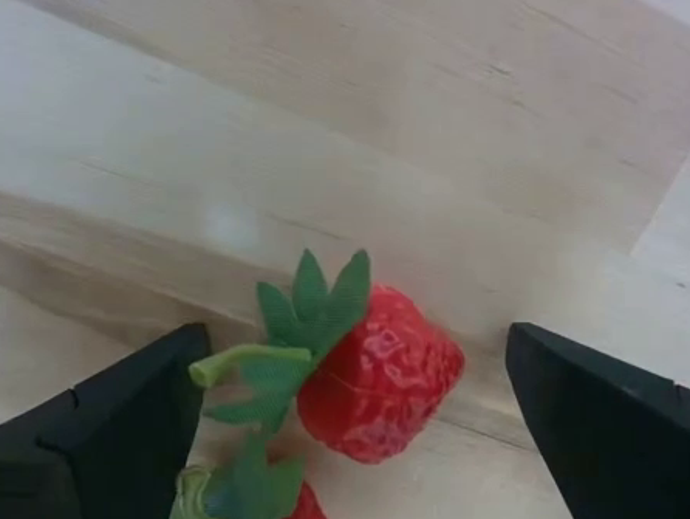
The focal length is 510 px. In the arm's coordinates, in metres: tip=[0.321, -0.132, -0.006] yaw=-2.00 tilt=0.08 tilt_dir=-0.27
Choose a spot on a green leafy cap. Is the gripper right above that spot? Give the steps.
Green leafy cap: pixel (324, 319)
Where the gripper would land: (372, 343)
Error right in the picture ≈ -0.011 m
Error up in the picture ≈ 0.009 m
Picture right, in the arm's axes = (cos(yaw), sin(yaw)) = (cos(-2.00), sin(-2.00)) = (-0.416, -0.909)
Picture up, in the arm's axes = (-sin(yaw), cos(yaw)) = (0.909, -0.416)
Move = error right × picture right + error up × picture up = -0.011 × (-0.416, -0.909) + 0.009 × (0.909, -0.416) = (0.013, 0.006) m
Target = tip + move = (0.321, -0.132) + (0.013, 0.006) = (0.334, -0.126) m
Distance to move = √(0.013² + 0.006²) = 0.014 m
Lined up (within 0.02 m)? 0.014 < 0.02, so yes
